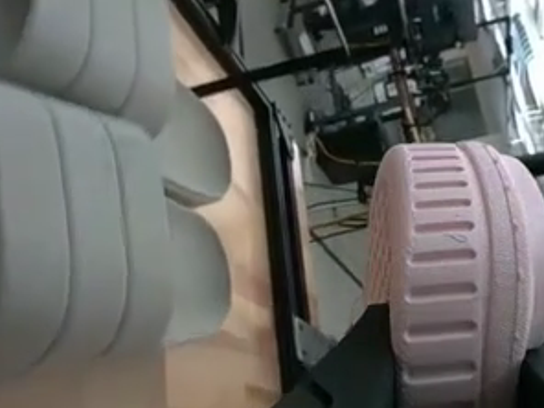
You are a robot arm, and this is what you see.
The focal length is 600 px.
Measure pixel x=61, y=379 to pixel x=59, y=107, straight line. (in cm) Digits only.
12.0
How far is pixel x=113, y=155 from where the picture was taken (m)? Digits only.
0.235
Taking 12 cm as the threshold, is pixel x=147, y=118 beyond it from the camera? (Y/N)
Y
